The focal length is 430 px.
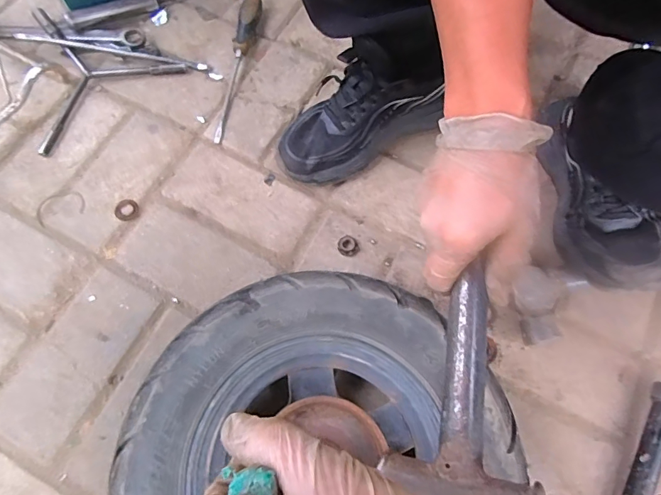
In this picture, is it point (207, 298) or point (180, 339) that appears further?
point (207, 298)

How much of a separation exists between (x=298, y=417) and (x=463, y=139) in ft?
0.971

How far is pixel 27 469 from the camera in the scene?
16.70 inches

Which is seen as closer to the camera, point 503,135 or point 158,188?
point 503,135

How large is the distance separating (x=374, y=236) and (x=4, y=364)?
1.405ft

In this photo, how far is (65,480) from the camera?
42.3 centimetres

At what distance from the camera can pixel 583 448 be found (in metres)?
0.442

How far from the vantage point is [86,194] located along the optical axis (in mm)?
531

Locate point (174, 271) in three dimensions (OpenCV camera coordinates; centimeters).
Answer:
(-18.4, 2.8, 50.1)

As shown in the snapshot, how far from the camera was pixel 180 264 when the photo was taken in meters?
0.504

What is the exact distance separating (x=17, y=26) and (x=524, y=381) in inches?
32.72

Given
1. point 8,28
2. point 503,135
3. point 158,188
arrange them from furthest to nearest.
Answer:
point 8,28 > point 158,188 > point 503,135

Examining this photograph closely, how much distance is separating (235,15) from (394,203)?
39.3 centimetres

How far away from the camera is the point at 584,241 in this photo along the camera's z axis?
446mm

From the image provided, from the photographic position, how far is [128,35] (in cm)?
60.8

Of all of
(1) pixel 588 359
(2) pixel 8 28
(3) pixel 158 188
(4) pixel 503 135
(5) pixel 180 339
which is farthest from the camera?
(2) pixel 8 28

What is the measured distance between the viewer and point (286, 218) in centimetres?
52.5

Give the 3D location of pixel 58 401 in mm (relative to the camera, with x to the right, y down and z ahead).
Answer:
(-282, 160, 446)

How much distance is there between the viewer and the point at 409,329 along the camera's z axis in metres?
0.394

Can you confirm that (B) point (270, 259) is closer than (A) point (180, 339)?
No

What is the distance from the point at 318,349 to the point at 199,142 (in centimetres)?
32.7

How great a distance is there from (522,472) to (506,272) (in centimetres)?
18.5

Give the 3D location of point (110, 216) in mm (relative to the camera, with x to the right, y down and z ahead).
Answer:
(-270, -38, 521)
